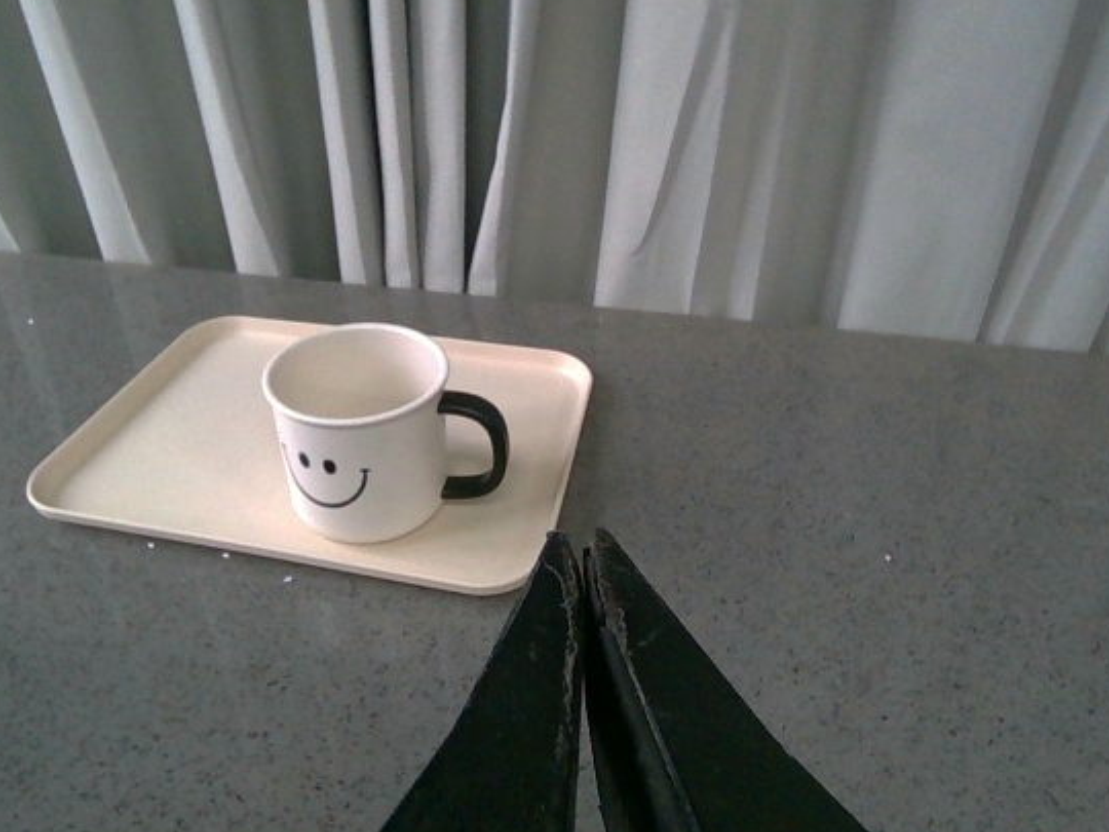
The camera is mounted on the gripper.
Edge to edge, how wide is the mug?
10.5 centimetres
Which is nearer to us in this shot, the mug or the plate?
the mug
